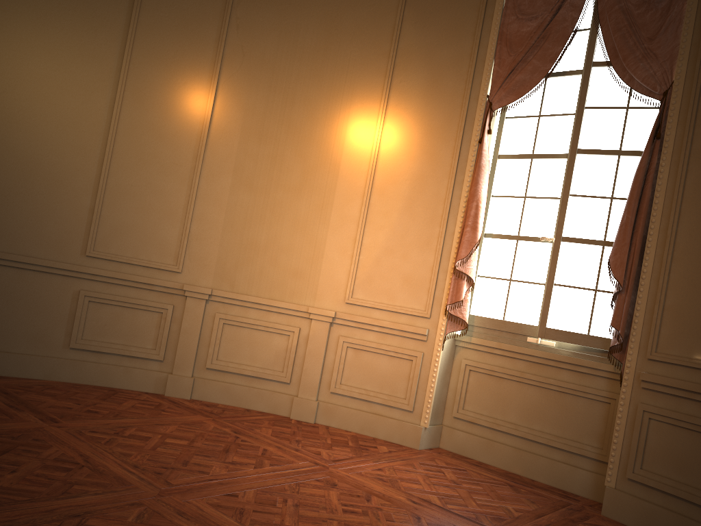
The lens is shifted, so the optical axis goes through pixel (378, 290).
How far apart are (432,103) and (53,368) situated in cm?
352

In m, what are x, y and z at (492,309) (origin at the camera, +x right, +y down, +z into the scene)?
(0.86, 0.14, 4.59)

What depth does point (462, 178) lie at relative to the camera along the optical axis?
180 inches

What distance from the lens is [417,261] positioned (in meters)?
4.65

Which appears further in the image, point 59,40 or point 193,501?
point 59,40

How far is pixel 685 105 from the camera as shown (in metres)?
3.66

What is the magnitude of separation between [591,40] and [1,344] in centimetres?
476

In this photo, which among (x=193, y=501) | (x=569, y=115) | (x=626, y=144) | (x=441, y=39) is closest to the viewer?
(x=193, y=501)

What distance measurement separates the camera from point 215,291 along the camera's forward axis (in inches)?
190

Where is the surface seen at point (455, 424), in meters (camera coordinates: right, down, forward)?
(0.59, 1.02, 4.65)

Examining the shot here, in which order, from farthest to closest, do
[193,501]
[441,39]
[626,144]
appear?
1. [441,39]
2. [626,144]
3. [193,501]

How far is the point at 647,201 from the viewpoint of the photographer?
3.72 meters

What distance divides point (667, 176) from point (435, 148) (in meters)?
1.70

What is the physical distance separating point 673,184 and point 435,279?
1.72 metres

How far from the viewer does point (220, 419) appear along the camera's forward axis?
430cm

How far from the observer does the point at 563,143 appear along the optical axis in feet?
14.5

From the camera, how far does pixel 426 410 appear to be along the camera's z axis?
4.51 meters

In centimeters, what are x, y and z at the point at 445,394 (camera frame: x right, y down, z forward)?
(52, 81, 472)

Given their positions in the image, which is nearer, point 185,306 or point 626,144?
point 626,144

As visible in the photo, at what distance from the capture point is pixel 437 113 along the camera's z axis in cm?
469

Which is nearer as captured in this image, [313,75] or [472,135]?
[472,135]

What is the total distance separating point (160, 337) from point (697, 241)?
384 centimetres

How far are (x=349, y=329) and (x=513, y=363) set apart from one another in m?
1.28
